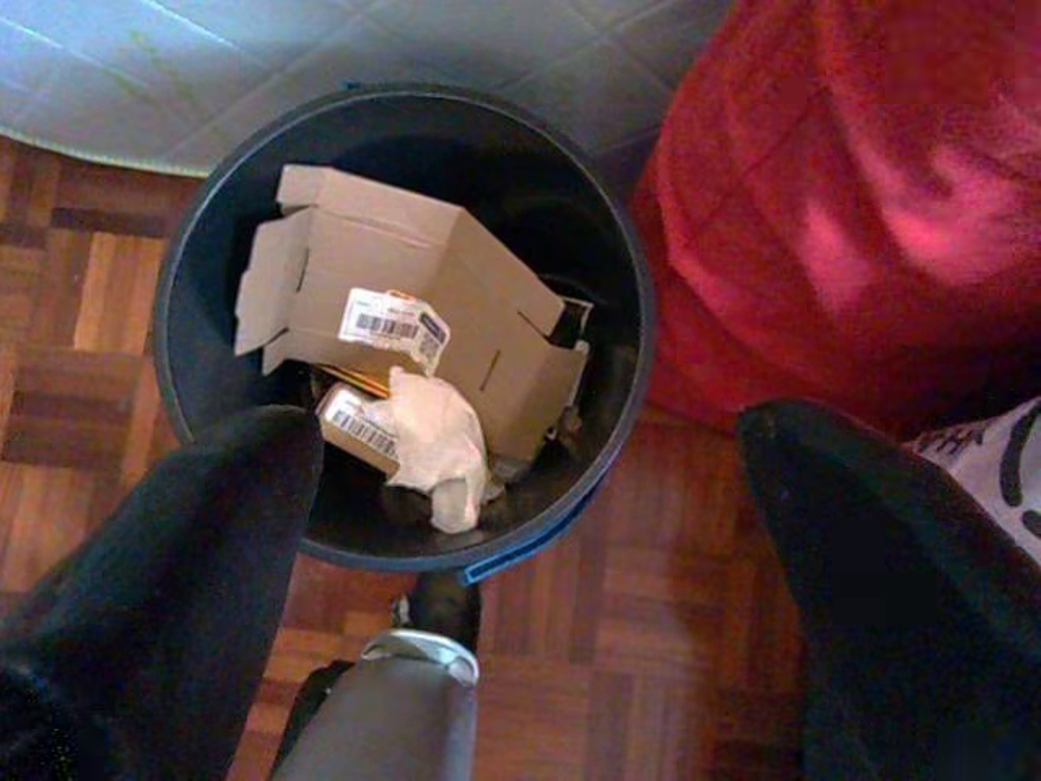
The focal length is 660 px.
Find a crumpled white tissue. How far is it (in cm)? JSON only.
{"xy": [436, 443], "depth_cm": 45.1}
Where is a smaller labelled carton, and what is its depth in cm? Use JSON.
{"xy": [352, 425], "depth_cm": 45.0}
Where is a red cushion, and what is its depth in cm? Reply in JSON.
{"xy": [846, 179], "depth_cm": 26.7}
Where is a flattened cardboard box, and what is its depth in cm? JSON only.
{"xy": [405, 277], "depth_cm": 49.2}
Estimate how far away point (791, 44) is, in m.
0.241
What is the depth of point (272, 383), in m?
0.467
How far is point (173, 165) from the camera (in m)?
0.672
